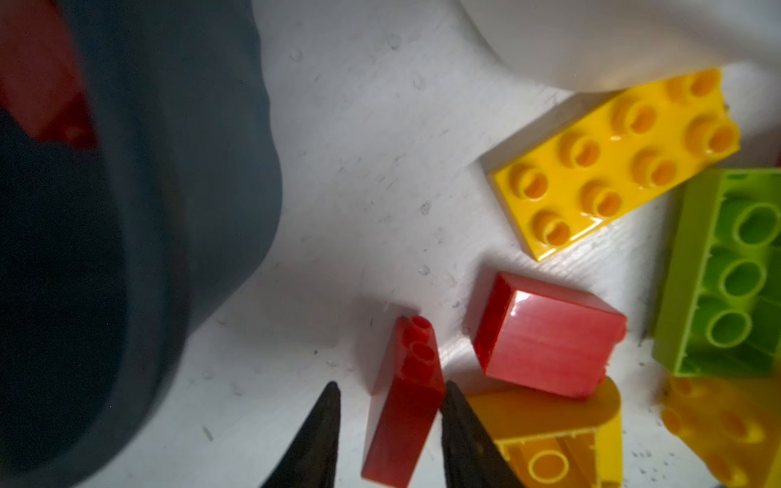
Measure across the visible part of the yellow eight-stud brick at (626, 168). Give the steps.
Physical size ≈ 3.2 cm
Opposite edges: (591, 107), (646, 202)
Size in the image = √((646 − 591)² + (202 − 107)²) = 110 px
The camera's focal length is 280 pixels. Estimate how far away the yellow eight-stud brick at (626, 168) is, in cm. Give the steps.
Depth = focal length × physical size / size in the image = 280 × 3.2 / 110 = 8.1 cm
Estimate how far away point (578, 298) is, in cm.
9.2
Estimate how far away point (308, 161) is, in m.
0.10
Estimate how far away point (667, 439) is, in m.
0.11
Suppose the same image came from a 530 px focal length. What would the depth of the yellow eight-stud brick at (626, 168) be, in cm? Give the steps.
Depth = focal length × physical size / size in the image = 530 × 3.2 / 110 = 15.4 cm
